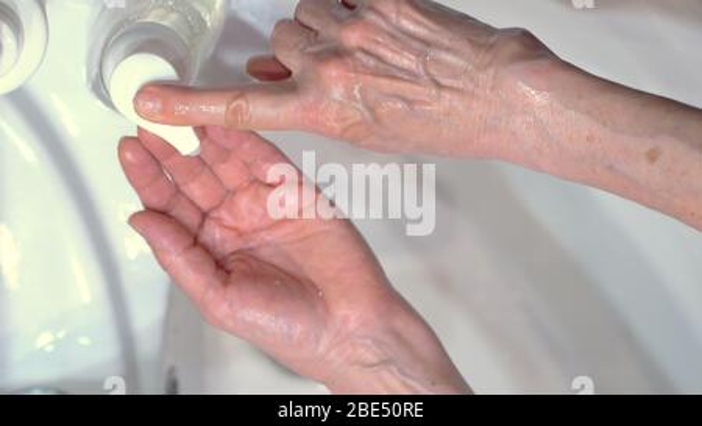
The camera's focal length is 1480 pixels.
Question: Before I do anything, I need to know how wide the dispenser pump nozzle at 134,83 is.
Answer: Just about 2.8 centimeters.

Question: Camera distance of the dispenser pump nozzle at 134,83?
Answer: Roughly 61.1 centimeters.

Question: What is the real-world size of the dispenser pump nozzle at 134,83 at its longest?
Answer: Looks like 4.7 centimeters.

